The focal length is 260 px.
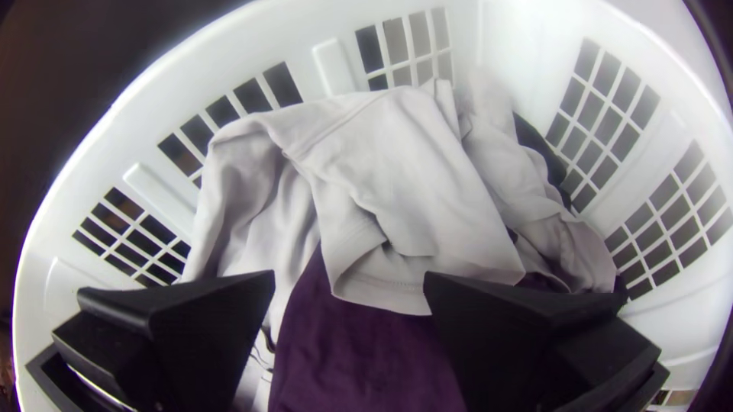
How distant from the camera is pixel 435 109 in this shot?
0.487ft

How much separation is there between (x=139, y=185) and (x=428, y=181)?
7.52 inches

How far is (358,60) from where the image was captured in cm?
15.6

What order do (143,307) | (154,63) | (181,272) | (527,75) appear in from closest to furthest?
1. (143,307)
2. (154,63)
3. (527,75)
4. (181,272)

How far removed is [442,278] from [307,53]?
0.145m

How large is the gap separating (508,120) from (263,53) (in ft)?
0.605

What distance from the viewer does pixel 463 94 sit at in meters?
0.196

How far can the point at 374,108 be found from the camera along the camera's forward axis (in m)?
0.155

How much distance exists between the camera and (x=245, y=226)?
0.623 ft

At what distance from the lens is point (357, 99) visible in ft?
0.519

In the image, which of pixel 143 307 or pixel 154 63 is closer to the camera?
pixel 143 307

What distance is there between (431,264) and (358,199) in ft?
0.177

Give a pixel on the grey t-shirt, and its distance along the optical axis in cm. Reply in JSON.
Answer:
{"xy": [404, 182], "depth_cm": 14.5}

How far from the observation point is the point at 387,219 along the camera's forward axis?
0.138 metres

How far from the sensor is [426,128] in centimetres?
14.8

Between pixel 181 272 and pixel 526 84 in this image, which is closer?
pixel 526 84

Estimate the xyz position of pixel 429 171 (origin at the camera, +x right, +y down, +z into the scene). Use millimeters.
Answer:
(45, -22, 140)

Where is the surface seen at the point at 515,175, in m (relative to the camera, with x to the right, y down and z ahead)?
(0.115, -0.025, 0.154)
